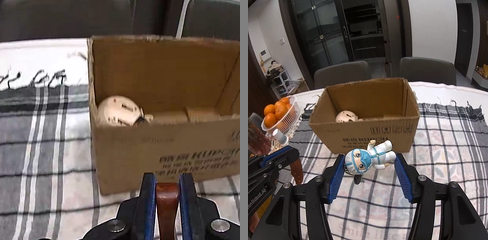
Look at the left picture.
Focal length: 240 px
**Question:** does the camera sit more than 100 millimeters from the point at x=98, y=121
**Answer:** Yes

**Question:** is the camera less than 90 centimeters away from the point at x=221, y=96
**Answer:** Yes

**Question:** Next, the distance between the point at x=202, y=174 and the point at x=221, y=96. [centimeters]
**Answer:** I get 16.3 centimeters.

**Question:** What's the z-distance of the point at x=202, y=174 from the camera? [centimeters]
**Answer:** 30.5 centimeters from the camera.

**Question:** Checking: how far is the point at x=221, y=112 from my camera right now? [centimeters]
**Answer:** Approximately 40.5 centimeters.

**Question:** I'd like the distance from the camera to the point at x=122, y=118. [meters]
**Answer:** Maybe 0.337 meters.

